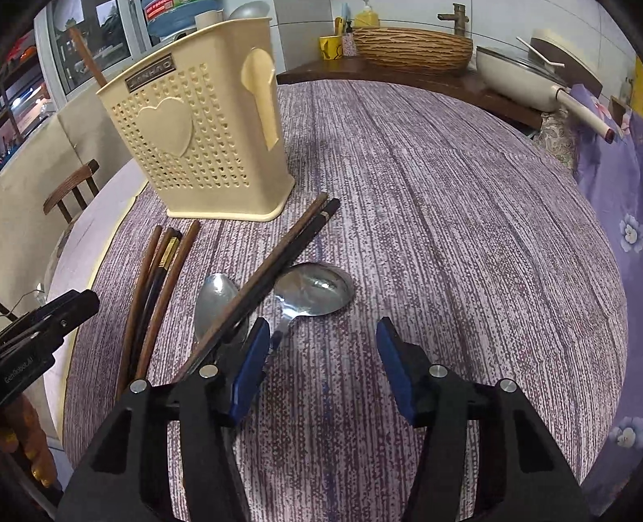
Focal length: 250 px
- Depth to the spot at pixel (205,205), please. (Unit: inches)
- 7.9 inches
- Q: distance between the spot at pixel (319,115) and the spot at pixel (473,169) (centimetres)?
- 23.1 centimetres
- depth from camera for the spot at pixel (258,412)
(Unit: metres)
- 0.115 metres
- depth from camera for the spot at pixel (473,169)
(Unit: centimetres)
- 22.2 centimetres
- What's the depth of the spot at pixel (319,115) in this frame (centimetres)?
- 32.9 centimetres
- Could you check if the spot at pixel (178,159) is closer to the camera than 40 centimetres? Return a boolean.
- true
